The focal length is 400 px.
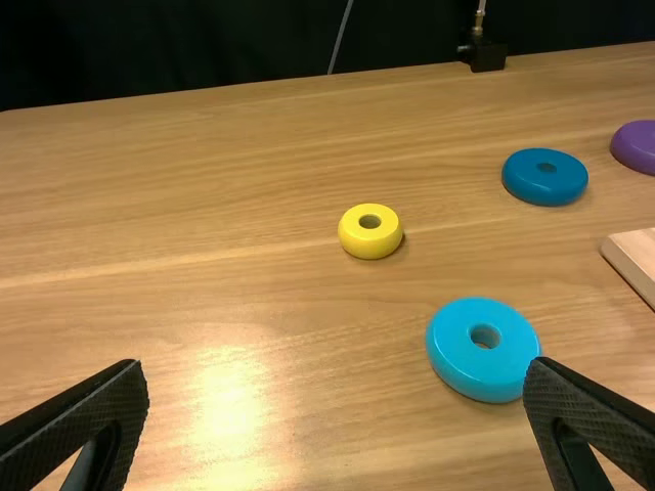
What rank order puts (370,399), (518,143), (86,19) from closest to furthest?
(370,399)
(518,143)
(86,19)

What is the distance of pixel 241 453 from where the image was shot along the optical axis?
20.0 cm

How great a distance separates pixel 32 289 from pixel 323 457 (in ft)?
0.818

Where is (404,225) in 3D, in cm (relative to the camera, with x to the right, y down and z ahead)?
(5.9, -1.4, 32.3)

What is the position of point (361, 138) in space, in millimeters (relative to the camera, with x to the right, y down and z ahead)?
(33, -113, 429)

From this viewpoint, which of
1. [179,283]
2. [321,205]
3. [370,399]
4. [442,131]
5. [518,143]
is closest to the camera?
[370,399]

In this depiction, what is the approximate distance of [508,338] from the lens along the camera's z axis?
8.59 inches

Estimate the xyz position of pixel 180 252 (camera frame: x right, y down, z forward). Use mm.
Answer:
(-118, 7, 315)

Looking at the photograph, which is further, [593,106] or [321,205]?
[593,106]

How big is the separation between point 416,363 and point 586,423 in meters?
0.173

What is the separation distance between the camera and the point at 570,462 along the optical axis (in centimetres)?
6.7

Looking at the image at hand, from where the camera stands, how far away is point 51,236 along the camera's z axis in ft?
1.111

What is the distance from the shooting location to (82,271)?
305 millimetres

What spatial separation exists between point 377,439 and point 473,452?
1.84 inches

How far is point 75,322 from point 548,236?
34.5 cm

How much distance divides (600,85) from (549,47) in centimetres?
17.5

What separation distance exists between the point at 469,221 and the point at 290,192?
15.7 cm

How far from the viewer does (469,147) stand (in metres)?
0.404

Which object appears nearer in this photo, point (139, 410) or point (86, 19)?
point (139, 410)

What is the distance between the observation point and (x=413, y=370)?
0.228 metres

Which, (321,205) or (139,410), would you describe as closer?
(139,410)

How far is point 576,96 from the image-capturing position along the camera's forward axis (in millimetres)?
476

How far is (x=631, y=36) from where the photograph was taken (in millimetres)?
637
